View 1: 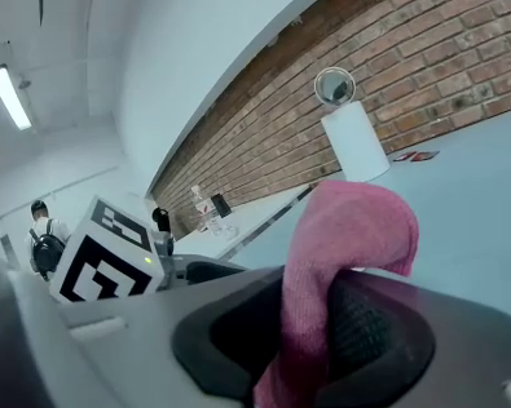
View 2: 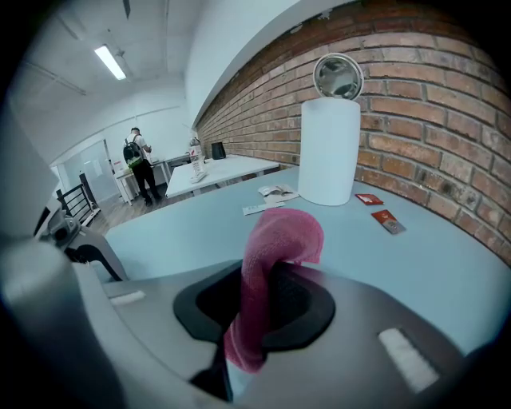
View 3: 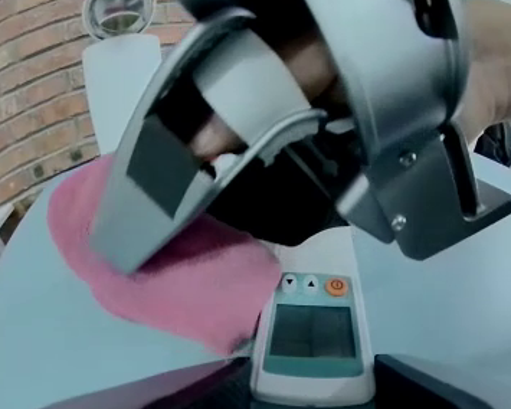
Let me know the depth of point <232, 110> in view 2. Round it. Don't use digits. Ninety-four centimetres
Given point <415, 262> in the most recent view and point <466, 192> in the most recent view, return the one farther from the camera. Point <415, 262> in the most recent view
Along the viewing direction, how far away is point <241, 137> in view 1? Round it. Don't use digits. One hundred sixteen centimetres
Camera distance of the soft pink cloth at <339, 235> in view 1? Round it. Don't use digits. Seven centimetres
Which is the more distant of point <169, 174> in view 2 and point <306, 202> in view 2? Point <169, 174> in view 2
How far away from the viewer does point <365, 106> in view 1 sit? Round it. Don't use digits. Fifty-eight centimetres
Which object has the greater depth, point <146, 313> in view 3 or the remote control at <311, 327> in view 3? Point <146, 313> in view 3
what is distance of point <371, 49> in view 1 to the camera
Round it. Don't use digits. Forty-six centimetres
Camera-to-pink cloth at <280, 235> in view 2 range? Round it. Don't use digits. Seven centimetres
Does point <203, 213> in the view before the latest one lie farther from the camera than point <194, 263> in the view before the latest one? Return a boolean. True
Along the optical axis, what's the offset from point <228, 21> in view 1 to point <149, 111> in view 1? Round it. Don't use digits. One hundred eight centimetres
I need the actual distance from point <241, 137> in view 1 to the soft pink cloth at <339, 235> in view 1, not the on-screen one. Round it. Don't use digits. One hundred seventeen centimetres
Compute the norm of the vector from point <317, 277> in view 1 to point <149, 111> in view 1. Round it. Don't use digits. Two hundred twenty-two centimetres
